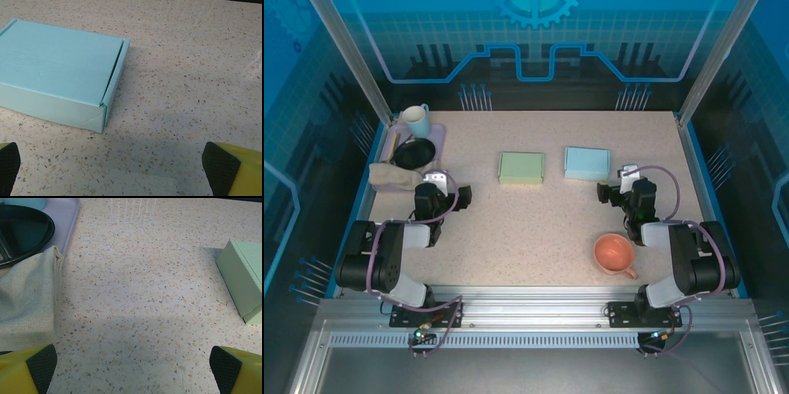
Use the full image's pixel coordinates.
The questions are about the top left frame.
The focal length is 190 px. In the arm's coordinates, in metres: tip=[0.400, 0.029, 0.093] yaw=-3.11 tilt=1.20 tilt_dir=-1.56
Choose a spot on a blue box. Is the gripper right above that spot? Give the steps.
Blue box: at (44, 73)
Going straight down, the gripper lands at: (105, 192)
Offset right in the image ≈ -0.061 m
Offset up in the image ≈ 0.093 m
Image right, in the arm's axes = (cos(yaw), sin(yaw)) = (cos(-3.11), sin(-3.11)) = (-1.000, -0.032)
Image up, in the arm's axes = (-sin(yaw), cos(yaw)) = (0.032, -1.000)
Move = offset right × image right + offset up × image up = -0.061 × (-1.000, -0.032) + 0.093 × (0.032, -1.000) = (0.064, -0.091) m
Target = tip + move = (0.400, 0.029) + (0.064, -0.091) = (0.464, -0.062) m
Length of the move = √(0.064² + (-0.091)²) = 0.111 m
Lined up (within 0.02 m)? 0.111 ≥ 0.02, so no
